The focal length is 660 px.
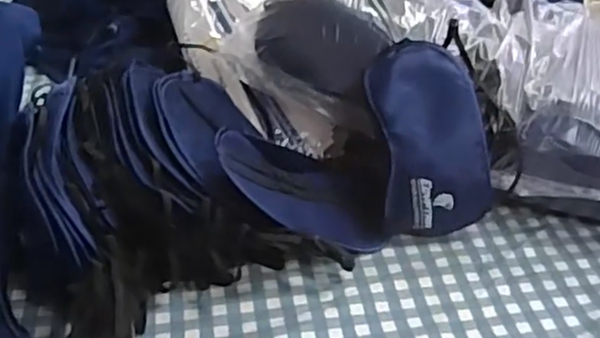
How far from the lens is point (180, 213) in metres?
0.46

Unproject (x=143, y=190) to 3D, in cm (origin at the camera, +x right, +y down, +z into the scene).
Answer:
(-10.8, 1.5, 45.7)

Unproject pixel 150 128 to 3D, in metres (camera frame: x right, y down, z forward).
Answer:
(-0.117, -0.032, 0.514)

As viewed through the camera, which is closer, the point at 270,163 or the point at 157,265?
the point at 157,265

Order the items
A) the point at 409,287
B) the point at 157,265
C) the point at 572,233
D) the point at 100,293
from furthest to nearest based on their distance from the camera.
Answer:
the point at 572,233
the point at 409,287
the point at 157,265
the point at 100,293

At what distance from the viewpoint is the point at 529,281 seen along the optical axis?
0.53 metres

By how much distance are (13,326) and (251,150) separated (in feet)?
0.68

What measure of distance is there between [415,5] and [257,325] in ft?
1.01

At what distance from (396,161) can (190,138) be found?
16.5cm

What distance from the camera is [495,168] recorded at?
555mm

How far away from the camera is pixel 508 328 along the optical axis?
1.596ft

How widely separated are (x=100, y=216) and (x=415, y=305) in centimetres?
23.9

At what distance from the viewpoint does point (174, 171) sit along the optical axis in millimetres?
493

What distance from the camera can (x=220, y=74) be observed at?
63.0cm

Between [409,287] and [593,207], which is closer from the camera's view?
[409,287]

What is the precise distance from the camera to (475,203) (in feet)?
1.77

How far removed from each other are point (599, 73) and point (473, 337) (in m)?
0.28

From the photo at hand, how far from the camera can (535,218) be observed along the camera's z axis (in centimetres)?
59.1

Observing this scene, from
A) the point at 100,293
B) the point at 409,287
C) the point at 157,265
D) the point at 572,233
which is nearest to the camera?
the point at 100,293

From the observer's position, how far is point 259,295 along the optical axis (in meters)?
0.50

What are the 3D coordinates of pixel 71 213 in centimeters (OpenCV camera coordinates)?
(-15.2, 3.0, 43.9)

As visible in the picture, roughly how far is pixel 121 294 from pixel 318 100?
24.1cm

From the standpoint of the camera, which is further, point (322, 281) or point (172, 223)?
point (322, 281)
